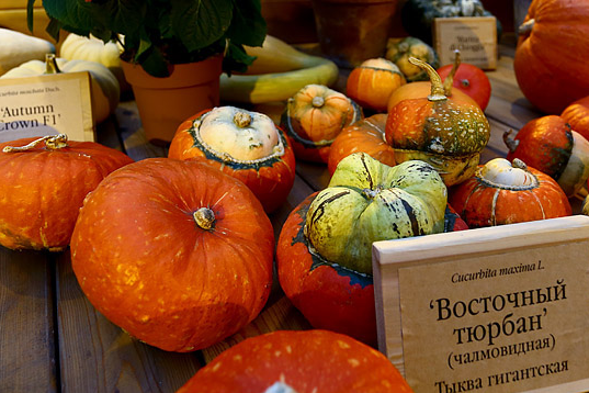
- Is the orange pumpkin located at (174,253) small enough across to fit a 10 cm opening?
- No.
- i need the depth for the white label card located at (26,109)
Give it in centimeters.
- 83.5 cm.
- please estimate depth for the orange pumpkin located at (174,253)
Give it in centimeters.
- 54.8 cm.
